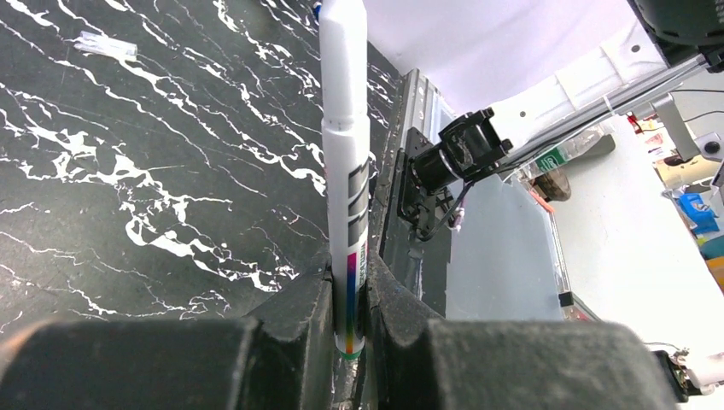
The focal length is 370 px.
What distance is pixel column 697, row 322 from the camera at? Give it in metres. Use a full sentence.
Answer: The z-distance from the camera to pixel column 697, row 322 is 1.852 metres.
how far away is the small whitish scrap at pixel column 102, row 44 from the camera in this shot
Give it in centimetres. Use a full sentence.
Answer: The small whitish scrap at pixel column 102, row 44 lies at roughly 30.9 centimetres from the camera.
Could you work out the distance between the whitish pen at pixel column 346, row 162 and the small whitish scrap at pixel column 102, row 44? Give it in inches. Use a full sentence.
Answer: Measured point to point, the whitish pen at pixel column 346, row 162 and the small whitish scrap at pixel column 102, row 44 are 13.4 inches apart.
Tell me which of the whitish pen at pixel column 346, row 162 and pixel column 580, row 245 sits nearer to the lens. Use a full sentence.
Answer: Between the whitish pen at pixel column 346, row 162 and pixel column 580, row 245, the one that comes first in depth is the whitish pen at pixel column 346, row 162.
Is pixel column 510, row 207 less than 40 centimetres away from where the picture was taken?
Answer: no
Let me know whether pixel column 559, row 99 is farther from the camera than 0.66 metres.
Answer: no
